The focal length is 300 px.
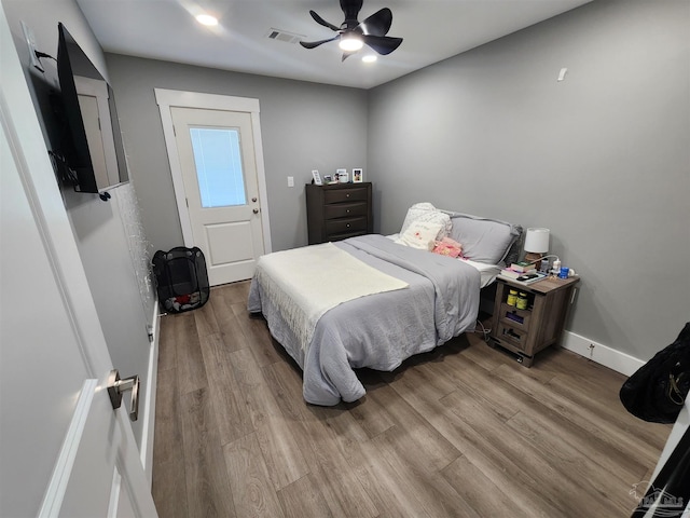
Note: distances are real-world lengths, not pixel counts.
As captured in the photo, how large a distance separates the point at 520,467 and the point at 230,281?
3.42 m

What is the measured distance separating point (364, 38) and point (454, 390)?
8.03 feet

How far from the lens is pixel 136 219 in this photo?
2707mm

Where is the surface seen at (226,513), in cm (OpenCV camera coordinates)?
(-52, 111, 131)

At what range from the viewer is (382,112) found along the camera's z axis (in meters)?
4.00

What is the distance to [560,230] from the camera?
7.81ft

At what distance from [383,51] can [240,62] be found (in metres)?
1.67

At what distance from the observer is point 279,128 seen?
3.71 meters

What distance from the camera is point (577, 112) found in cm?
217

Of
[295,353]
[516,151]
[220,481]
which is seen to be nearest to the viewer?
[220,481]

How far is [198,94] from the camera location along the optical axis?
318cm

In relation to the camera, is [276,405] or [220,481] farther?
[276,405]

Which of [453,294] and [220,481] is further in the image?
[453,294]

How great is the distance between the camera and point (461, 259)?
8.95 ft

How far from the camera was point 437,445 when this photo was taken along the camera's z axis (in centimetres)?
160

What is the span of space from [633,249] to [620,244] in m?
0.08

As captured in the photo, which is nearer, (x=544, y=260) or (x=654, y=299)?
(x=654, y=299)

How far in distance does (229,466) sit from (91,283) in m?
1.10

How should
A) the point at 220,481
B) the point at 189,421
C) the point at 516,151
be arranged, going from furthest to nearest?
the point at 516,151 > the point at 189,421 > the point at 220,481

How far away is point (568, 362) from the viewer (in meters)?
2.27

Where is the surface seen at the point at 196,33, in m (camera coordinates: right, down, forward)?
(-1.19, -1.80, 2.39)

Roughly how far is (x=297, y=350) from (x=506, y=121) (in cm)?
260

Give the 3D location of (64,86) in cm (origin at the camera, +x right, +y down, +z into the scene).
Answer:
(-92, -56, 97)
